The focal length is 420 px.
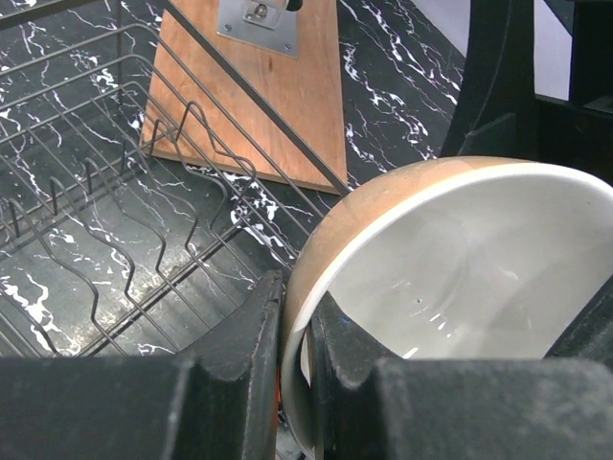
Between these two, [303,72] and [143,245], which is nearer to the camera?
[143,245]

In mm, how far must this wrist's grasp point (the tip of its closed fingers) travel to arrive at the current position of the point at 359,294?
30

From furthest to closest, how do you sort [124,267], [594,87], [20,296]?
[124,267] > [20,296] > [594,87]

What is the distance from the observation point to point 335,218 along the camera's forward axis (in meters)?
0.118

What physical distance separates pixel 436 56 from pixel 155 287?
57.5cm

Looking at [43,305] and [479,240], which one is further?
[43,305]

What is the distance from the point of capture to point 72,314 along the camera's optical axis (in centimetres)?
31.7

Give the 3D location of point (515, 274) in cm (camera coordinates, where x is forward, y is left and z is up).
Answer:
(15.8, -8.0, -1.7)

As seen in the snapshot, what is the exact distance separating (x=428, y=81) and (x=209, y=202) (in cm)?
41.8

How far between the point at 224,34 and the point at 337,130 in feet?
0.561

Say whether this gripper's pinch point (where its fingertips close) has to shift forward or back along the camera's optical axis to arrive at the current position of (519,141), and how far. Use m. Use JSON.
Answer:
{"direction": "forward", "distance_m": 0.024}

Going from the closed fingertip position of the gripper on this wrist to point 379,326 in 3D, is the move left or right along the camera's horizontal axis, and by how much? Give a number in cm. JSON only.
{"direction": "right", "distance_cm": 3.4}

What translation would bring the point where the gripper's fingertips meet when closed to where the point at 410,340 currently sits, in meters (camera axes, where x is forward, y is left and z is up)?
(0.023, -0.048, -0.027)

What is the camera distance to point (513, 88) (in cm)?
16.0

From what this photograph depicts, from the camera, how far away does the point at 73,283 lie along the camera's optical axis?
326mm

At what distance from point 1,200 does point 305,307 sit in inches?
13.23

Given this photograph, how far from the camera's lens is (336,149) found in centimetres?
48.2

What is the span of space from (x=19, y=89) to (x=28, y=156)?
0.070 m

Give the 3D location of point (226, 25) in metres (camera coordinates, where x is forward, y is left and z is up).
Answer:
(0.481, 0.093, 0.238)

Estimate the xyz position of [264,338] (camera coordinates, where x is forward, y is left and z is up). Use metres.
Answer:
(0.086, 0.009, -0.023)

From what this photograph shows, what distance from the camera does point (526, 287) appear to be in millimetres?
157

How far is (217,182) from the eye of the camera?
1.299 feet

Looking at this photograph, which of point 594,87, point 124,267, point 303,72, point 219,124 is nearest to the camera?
point 594,87

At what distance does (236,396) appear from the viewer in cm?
4.3

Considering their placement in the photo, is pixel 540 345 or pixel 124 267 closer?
pixel 540 345

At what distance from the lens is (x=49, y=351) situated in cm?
30.1

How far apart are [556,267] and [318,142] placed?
1.170 feet
